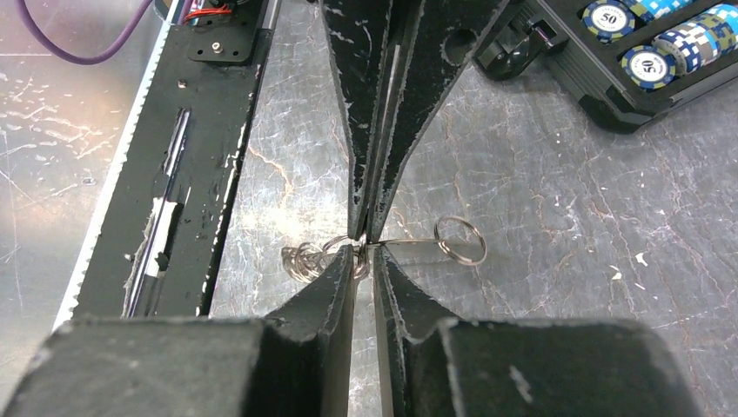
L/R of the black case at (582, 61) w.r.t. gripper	right
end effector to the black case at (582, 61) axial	20.5 centimeters
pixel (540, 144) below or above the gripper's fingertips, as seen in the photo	above
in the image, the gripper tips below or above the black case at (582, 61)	below
